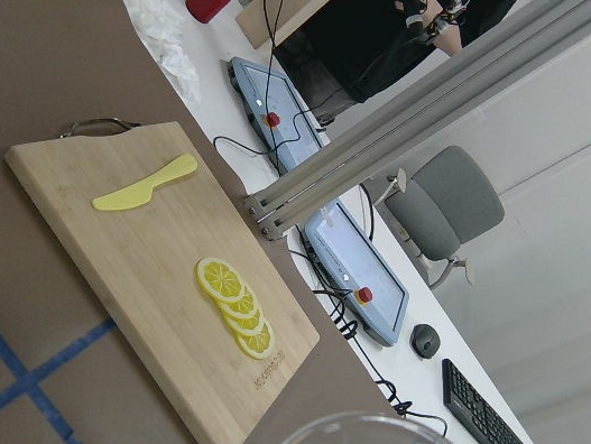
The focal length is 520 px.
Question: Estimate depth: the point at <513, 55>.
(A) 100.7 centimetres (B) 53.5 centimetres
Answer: (B) 53.5 centimetres

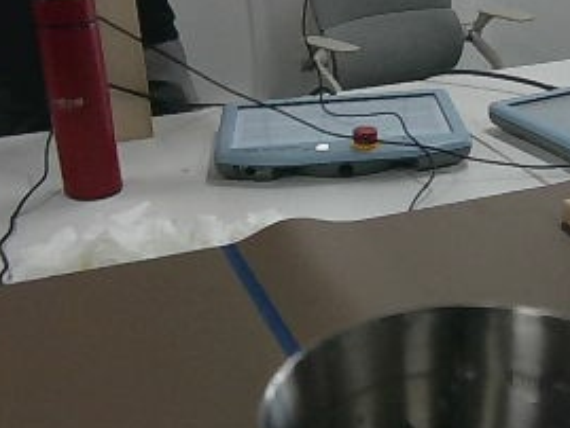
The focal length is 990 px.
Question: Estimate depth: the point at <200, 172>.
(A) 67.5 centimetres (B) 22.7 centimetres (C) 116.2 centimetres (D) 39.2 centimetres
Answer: (C) 116.2 centimetres

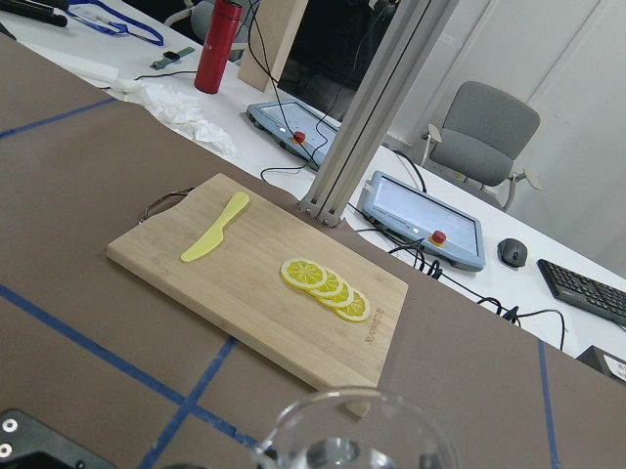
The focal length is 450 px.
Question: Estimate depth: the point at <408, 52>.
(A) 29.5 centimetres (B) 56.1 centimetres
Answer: (B) 56.1 centimetres

